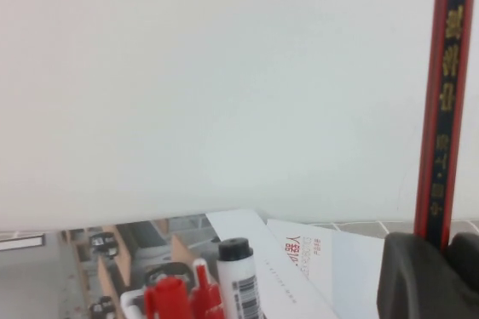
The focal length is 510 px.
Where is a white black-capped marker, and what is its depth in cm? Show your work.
Position in the image: (241, 292)
Edges: (223, 303), (259, 297)
Apparent span = √((259 − 223)² + (303 − 297)²) = 36 px
Actual span ≈ 1.5 cm
Depth = focal length × actual span / apparent span = 510 × 1.5 / 36 = 21.2 cm
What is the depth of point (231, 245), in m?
0.217
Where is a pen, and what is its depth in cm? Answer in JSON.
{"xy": [443, 97], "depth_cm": 10.5}
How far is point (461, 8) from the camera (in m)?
0.099
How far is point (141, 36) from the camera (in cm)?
39.2
